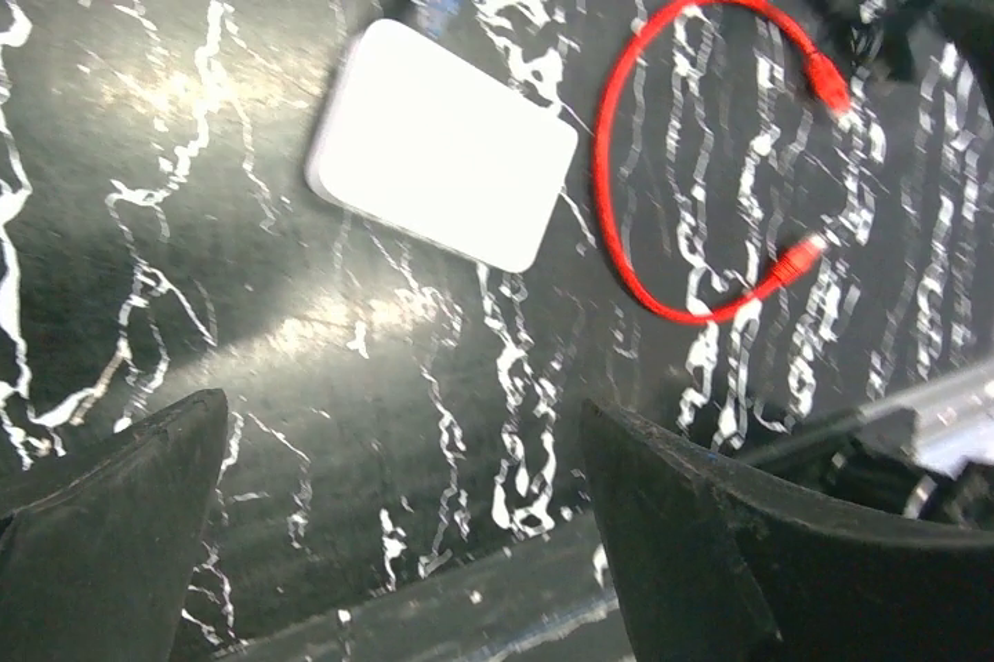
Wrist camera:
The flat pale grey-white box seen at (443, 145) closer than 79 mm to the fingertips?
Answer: no
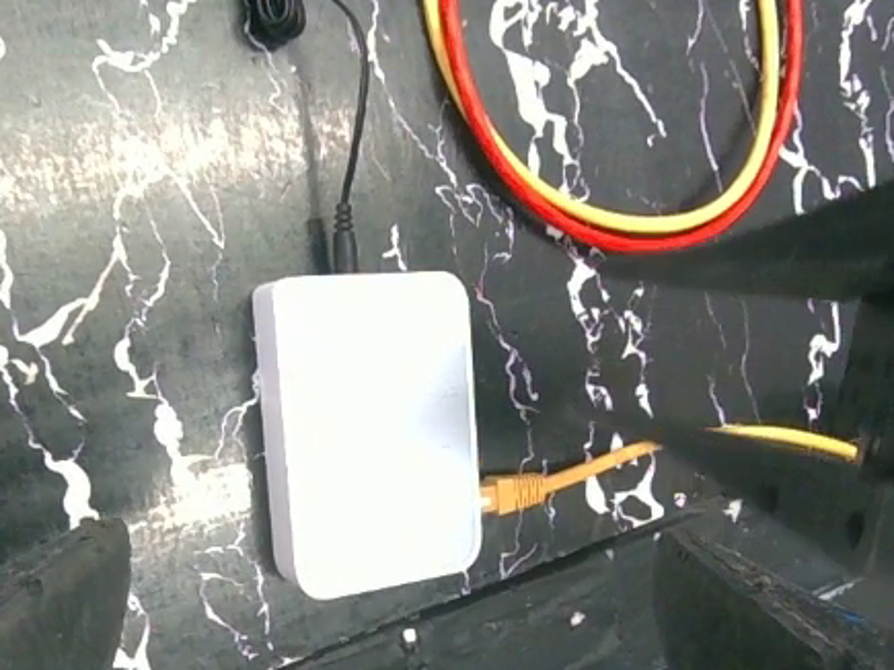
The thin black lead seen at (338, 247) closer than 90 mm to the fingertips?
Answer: no
